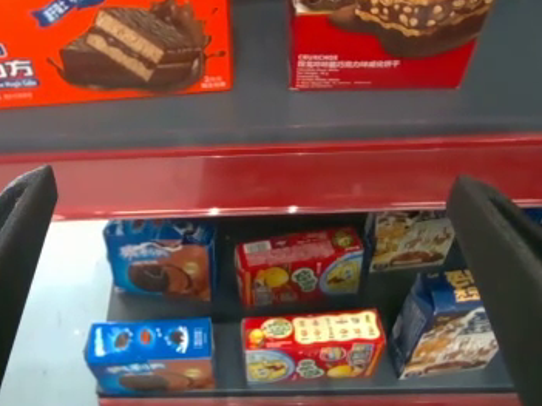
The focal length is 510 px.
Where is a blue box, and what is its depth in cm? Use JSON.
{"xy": [147, 357], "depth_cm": 50.3}
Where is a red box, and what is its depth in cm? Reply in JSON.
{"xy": [312, 345], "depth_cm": 50.4}
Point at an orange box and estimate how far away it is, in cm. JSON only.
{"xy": [45, 19], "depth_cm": 24.6}
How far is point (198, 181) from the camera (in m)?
0.272
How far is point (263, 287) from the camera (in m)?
0.594
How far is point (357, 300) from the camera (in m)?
0.614
